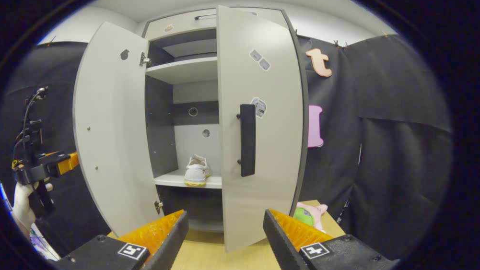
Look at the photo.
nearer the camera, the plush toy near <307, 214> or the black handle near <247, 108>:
the black handle
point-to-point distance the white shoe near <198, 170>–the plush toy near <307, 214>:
22.8 inches
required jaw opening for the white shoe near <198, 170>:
3.0 inches
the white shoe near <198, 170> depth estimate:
18.4 inches
